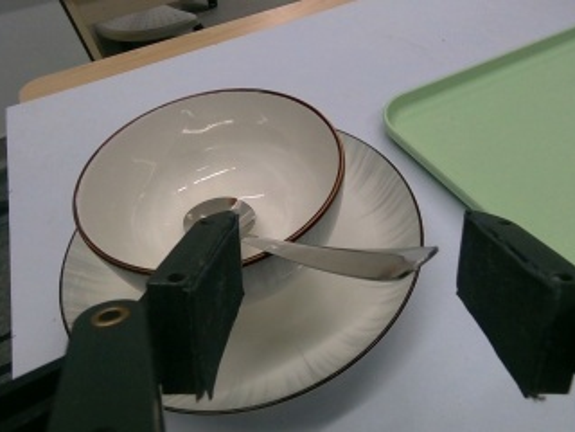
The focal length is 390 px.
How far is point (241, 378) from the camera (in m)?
0.171
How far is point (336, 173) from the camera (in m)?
0.164
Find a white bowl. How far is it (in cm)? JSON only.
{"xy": [245, 144], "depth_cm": 20.8}
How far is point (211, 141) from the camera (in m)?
0.206
